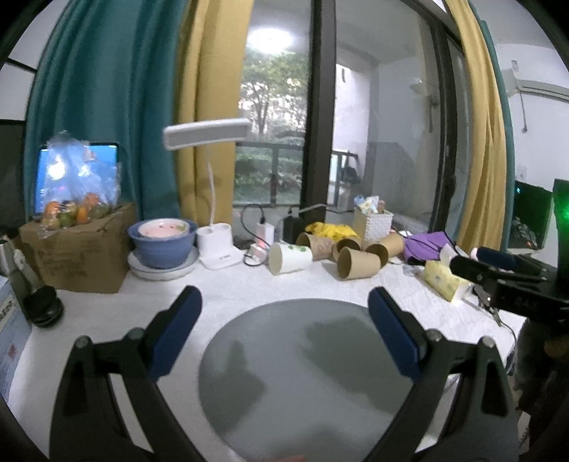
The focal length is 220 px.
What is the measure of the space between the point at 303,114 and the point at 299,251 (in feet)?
1.489

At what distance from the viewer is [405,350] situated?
0.222ft

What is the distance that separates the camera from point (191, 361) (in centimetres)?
22.5

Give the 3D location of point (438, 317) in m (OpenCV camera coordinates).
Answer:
(0.294, 0.163, 0.309)

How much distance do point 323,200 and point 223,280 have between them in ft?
1.345

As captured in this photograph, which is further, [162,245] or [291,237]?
[291,237]

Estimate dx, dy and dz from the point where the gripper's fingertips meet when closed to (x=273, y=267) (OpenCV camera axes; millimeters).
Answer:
(-19, 46, 346)

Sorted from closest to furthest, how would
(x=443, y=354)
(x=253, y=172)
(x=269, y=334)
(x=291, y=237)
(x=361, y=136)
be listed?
(x=443, y=354), (x=269, y=334), (x=291, y=237), (x=253, y=172), (x=361, y=136)

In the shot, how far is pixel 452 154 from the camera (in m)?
0.864

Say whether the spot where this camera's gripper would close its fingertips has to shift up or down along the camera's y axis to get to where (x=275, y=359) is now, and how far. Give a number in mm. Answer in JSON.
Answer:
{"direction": "down", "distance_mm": 132}

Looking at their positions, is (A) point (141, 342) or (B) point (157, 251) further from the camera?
(B) point (157, 251)

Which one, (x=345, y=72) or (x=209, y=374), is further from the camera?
(x=345, y=72)

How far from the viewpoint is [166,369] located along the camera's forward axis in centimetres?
6.6

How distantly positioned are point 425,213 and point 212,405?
127.4 cm

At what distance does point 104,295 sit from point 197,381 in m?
0.263

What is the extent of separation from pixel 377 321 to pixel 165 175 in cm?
50.1

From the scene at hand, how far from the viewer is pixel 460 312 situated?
1.016ft

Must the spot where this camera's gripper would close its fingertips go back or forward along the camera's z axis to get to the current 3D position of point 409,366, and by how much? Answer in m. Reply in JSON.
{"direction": "back", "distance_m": 0.068}

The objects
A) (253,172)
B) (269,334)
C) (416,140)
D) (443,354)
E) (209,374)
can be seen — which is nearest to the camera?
(443,354)

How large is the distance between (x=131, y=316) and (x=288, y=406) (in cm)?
27.3

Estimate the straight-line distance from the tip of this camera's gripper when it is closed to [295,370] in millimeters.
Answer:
172

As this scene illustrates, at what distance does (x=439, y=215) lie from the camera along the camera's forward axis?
3.223ft

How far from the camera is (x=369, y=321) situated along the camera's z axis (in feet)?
1.060

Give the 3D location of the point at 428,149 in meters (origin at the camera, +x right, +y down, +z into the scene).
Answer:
(0.763, -0.423, 0.893)

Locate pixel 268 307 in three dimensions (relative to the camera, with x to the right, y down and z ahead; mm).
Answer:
(-23, 131, 356)

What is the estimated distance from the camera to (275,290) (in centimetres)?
41.3

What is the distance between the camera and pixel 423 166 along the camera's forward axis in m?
0.913
